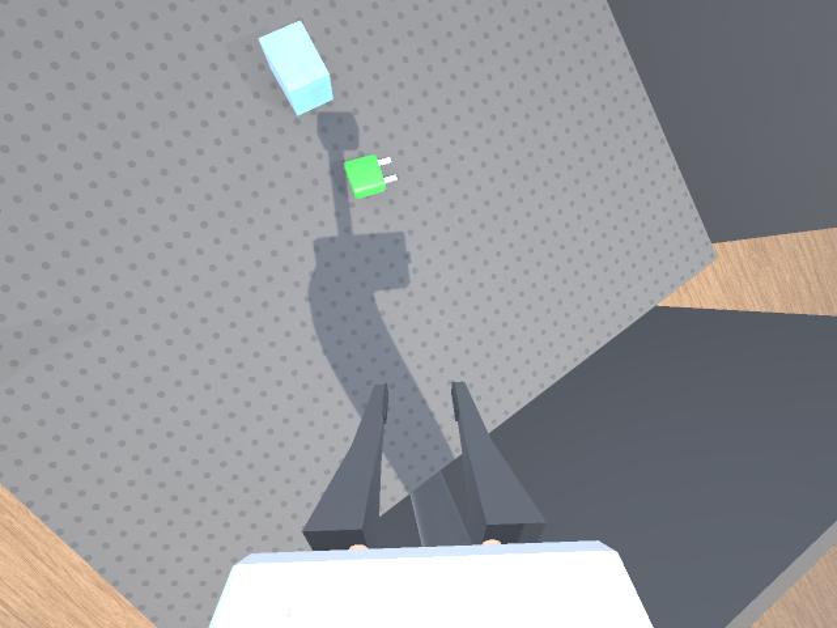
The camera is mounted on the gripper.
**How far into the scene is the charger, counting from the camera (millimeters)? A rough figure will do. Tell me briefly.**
362 mm, roughly.

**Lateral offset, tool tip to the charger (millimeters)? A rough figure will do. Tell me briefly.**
Should be 56 mm to the left.

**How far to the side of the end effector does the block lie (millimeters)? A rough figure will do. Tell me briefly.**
Roughly 124 mm to the left.

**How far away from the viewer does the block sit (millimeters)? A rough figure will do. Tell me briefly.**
Estimated at 318 mm.

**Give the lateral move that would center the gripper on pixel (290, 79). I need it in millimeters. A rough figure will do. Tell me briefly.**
Approximately 131 mm to the left.

